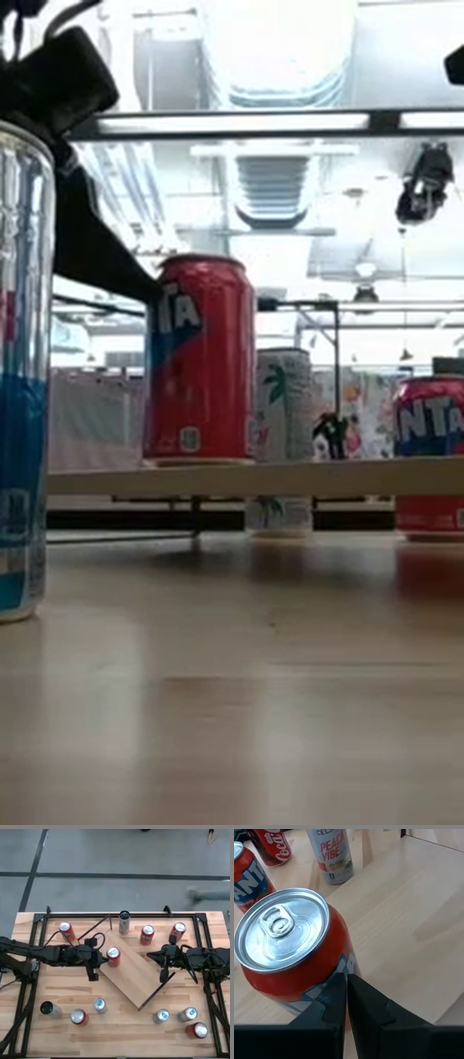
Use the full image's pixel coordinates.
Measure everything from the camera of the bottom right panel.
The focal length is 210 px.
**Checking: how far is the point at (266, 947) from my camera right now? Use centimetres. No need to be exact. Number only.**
10

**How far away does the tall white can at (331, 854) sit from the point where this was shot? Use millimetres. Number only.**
316

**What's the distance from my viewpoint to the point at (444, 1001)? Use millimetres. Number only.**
190

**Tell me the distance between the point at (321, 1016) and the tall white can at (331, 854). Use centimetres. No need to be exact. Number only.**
30

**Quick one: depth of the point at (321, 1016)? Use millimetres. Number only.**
61

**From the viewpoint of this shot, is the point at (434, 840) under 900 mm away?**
Yes

